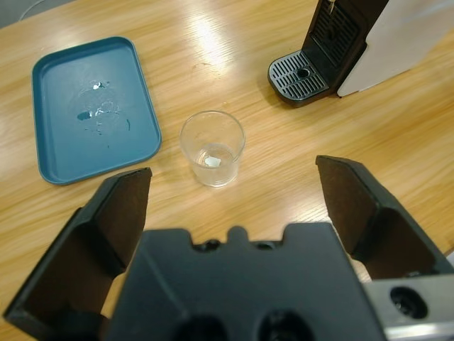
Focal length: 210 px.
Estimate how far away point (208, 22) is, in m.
0.386
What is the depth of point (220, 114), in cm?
24.1
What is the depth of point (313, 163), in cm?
31.4
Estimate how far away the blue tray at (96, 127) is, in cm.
30.4
